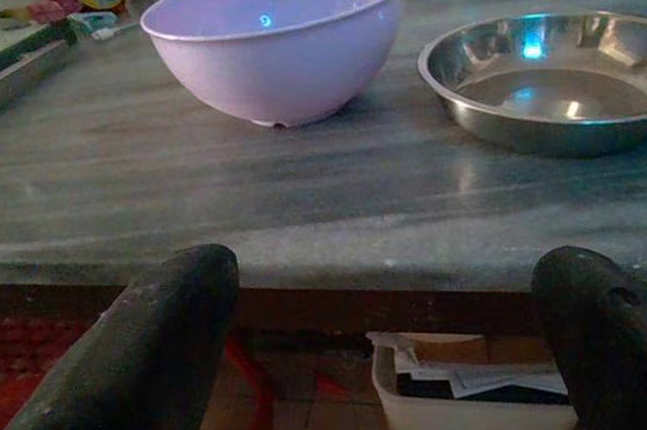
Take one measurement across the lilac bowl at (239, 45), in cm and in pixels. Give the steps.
Actual span ≈ 11.9 cm
Opposite edges: (154, 45), (391, 45)
Span in the image = 391 − 154 = 237 px
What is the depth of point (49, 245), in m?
0.223
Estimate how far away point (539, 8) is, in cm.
36.7
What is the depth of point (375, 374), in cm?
75.0
